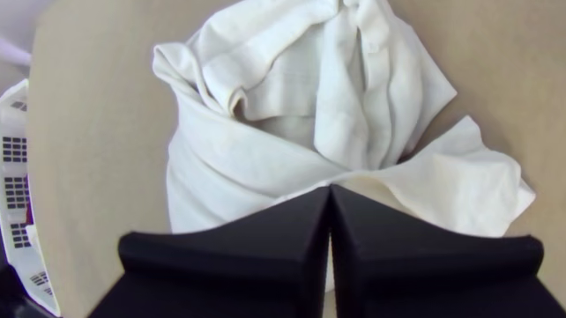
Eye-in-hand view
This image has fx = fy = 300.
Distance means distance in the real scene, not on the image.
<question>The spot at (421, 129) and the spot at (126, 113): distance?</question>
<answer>33.0cm.</answer>
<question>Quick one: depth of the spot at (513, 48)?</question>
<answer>19.1cm.</answer>
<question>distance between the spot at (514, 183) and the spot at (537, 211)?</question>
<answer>5.7cm.</answer>
